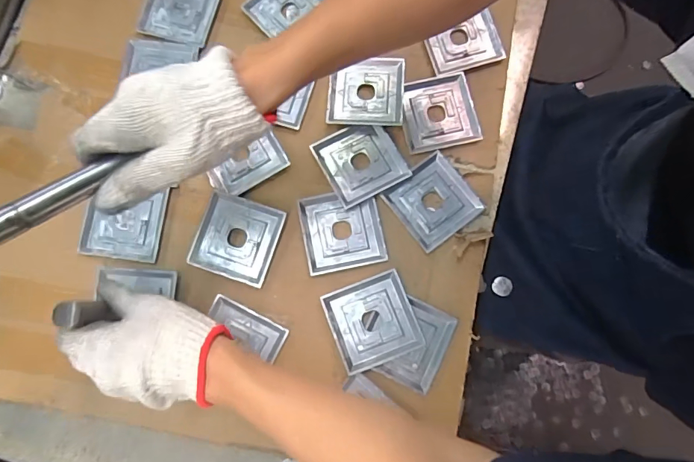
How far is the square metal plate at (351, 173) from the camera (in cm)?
49.8
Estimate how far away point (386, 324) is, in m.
0.462
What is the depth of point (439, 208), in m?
0.490
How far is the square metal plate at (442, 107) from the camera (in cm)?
51.1
